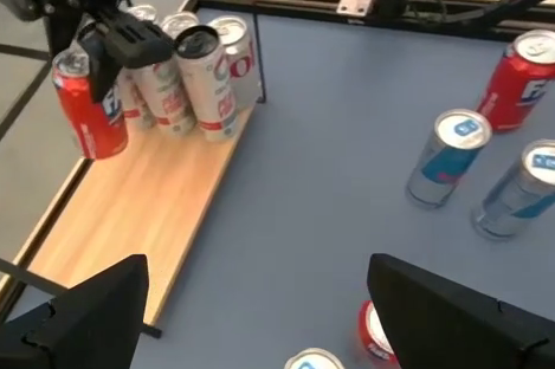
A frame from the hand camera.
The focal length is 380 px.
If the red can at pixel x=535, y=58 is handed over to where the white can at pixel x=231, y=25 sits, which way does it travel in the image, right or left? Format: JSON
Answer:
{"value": "left"}
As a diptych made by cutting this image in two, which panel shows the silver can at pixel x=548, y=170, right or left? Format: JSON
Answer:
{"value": "right"}
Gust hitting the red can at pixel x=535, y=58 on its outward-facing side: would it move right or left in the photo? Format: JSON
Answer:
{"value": "left"}
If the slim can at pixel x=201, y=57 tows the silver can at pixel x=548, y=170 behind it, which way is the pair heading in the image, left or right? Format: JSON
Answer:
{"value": "left"}
